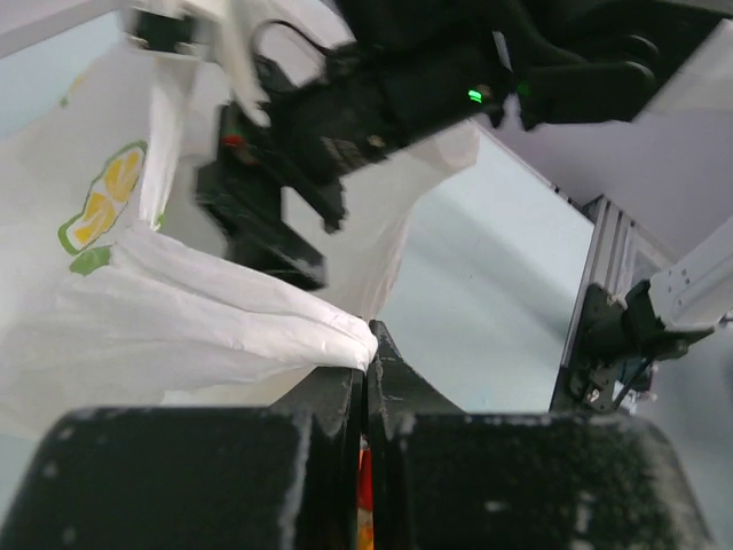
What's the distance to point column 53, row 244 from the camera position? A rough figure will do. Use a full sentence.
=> Point column 53, row 244 is at a depth of 38 cm.
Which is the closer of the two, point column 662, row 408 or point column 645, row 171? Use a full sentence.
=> Between point column 662, row 408 and point column 645, row 171, the one closer to the camera is point column 662, row 408.
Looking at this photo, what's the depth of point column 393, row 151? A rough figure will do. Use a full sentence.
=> The camera is separated from point column 393, row 151 by 24 cm.
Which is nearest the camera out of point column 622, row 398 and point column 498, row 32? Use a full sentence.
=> In the depth comparison of point column 622, row 398 and point column 498, row 32, the closer one is point column 498, row 32.
